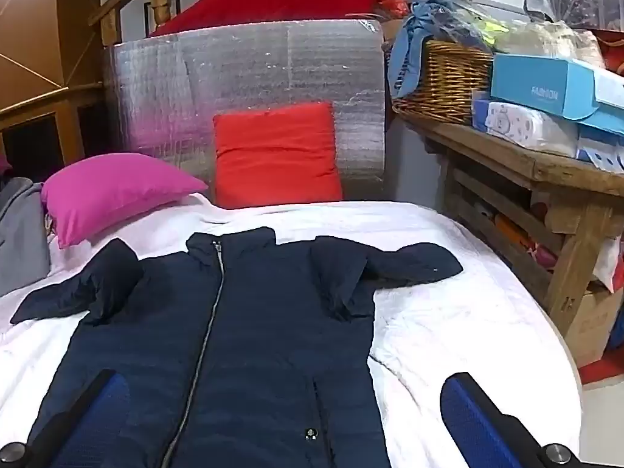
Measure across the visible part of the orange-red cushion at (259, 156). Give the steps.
Real size ~ 37.7 cm
Endpoints: (216, 159), (335, 151)
Size in pixels = sqrt((335 - 216)**2 + (159 - 151)**2) = 119 px
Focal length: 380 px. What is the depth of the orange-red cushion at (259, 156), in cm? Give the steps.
Depth = focal length * real size / size in pixels = 380 * 37.7 / 119 = 120.4 cm
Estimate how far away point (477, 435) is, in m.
0.082
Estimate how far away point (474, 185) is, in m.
1.104
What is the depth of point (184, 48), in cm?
107.7
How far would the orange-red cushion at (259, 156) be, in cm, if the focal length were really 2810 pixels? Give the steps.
Depth = focal length * real size / size in pixels = 2810 * 37.7 / 119 = 890.2 cm
